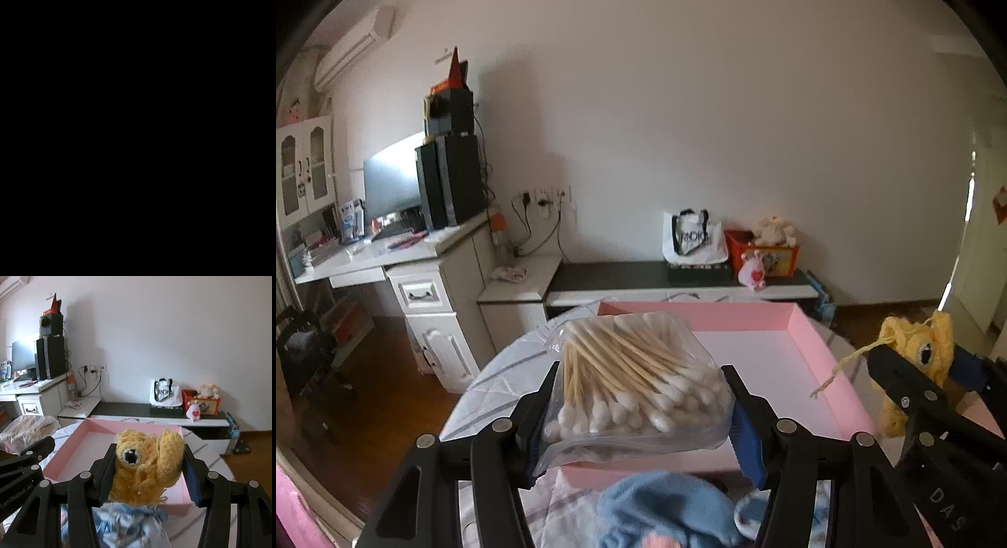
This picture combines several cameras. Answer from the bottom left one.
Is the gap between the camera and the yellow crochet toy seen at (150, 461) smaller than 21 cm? yes
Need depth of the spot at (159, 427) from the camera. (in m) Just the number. 0.428
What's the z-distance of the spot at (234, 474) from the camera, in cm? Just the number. 110.2
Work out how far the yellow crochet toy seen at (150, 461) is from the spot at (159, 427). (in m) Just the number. 0.337
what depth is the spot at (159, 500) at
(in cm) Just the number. 10.0
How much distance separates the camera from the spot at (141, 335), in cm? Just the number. 125.0
